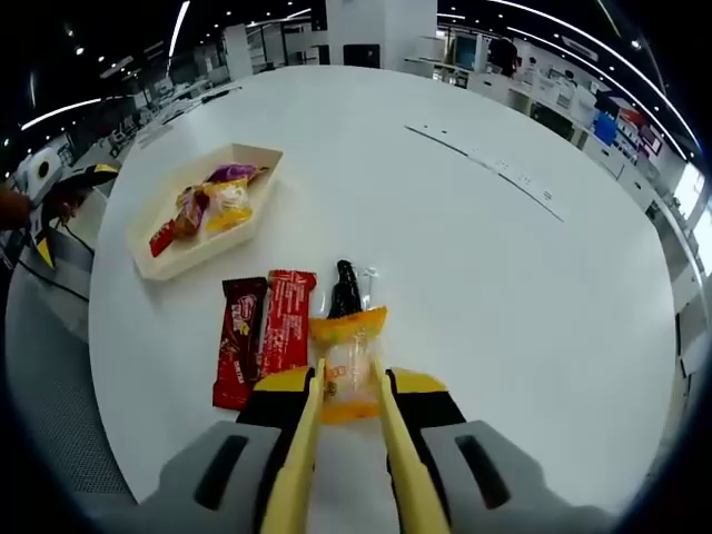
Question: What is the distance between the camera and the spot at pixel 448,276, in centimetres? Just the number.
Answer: 17.7

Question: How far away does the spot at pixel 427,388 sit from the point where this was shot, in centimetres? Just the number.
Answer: 8.0

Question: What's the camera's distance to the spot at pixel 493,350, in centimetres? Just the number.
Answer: 14.0

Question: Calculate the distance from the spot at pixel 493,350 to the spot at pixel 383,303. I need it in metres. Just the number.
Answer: 0.091

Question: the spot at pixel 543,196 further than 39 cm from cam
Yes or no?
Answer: no

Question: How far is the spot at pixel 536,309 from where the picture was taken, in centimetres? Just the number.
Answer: 15.5

